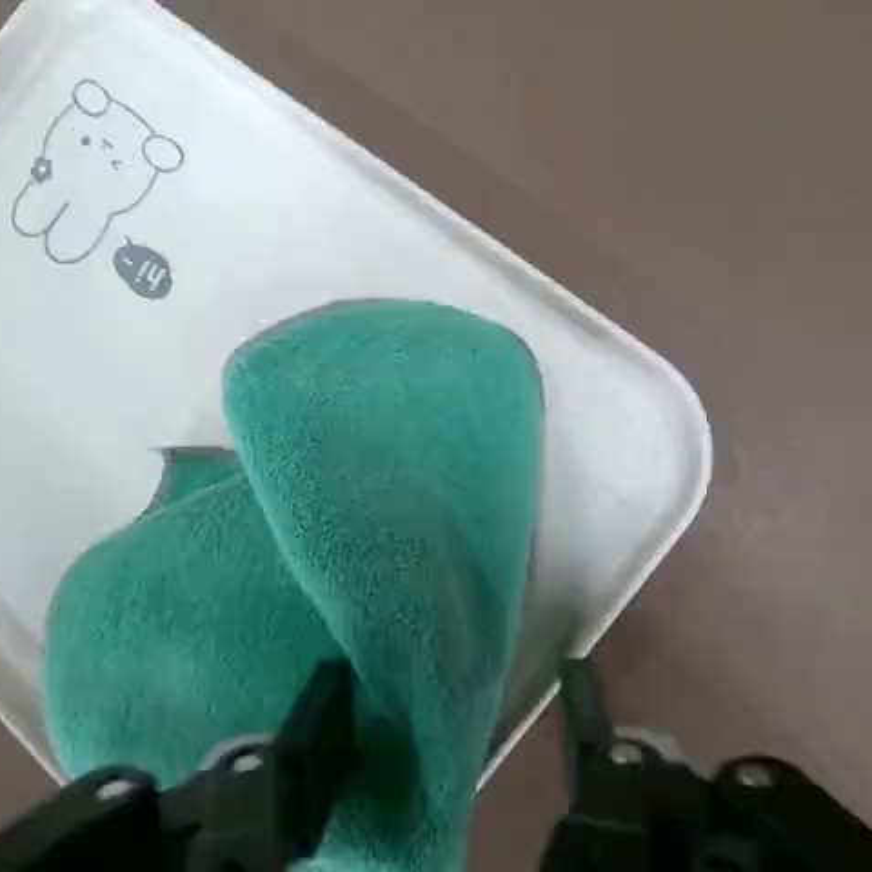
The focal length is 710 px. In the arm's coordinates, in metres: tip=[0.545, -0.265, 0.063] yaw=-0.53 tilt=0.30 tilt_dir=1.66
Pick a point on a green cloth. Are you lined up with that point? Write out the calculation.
Green cloth: at (396, 471)
Where the gripper would land: (459, 685)
Error right in the image ≈ -0.015 m
Error up in the image ≈ 0.048 m
Image right, in the arm's axes = (cos(yaw), sin(yaw)) = (cos(-0.53), sin(-0.53)) = (0.863, -0.506)
Image up, in the arm's axes = (-sin(yaw), cos(yaw)) = (0.506, 0.863)
Move = error right · image right + error up · image up = -0.015 · (0.863, -0.506) + 0.048 · (0.506, 0.863) = (0.011, 0.049) m
Target = tip + move = (0.545, -0.265) + (0.011, 0.049) = (0.556, -0.216) m
Length of the move = √(0.011² + 0.049²) = 0.050 m
Lined up (within 0.02 m)? 0.050 ≥ 0.02, so no
